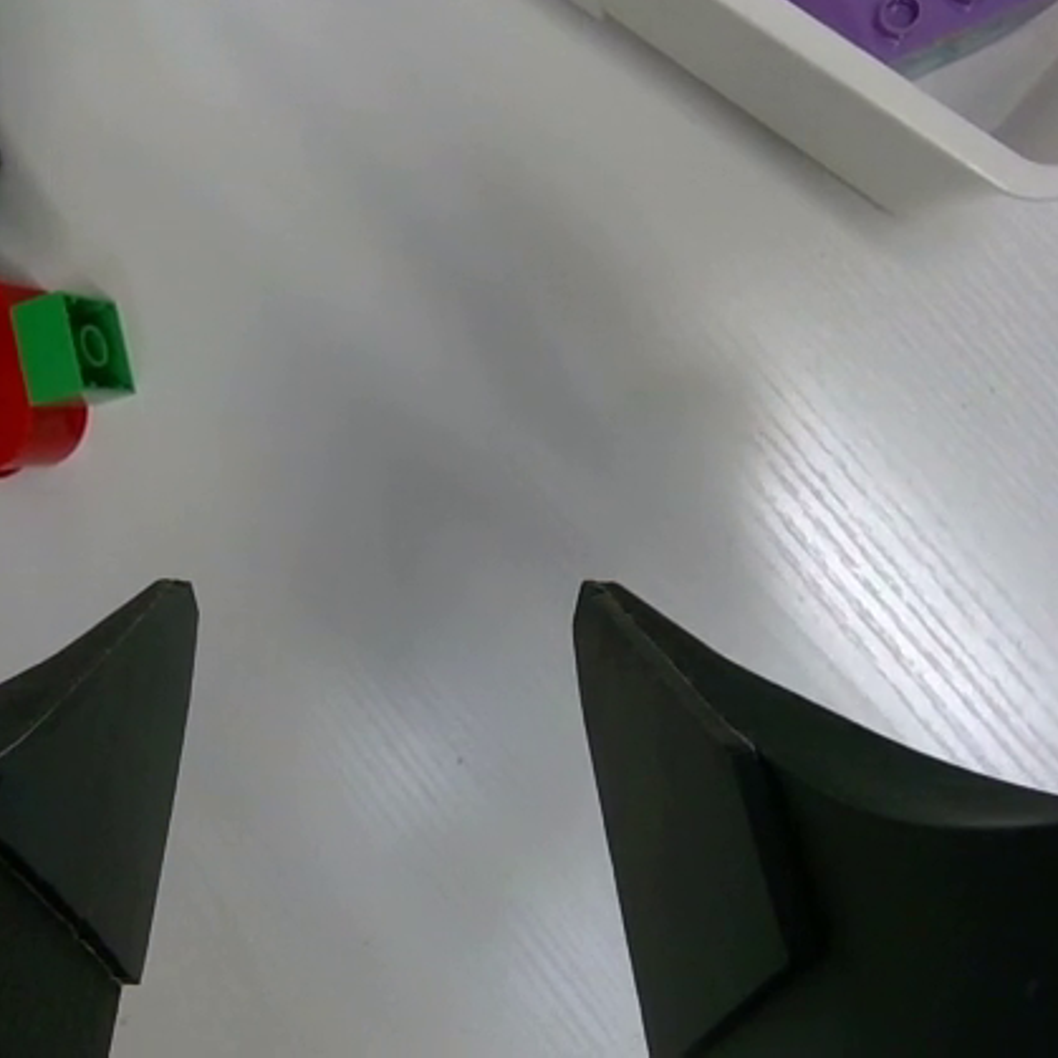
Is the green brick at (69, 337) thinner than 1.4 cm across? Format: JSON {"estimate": false}
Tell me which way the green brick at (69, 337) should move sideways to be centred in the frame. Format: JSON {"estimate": "right"}
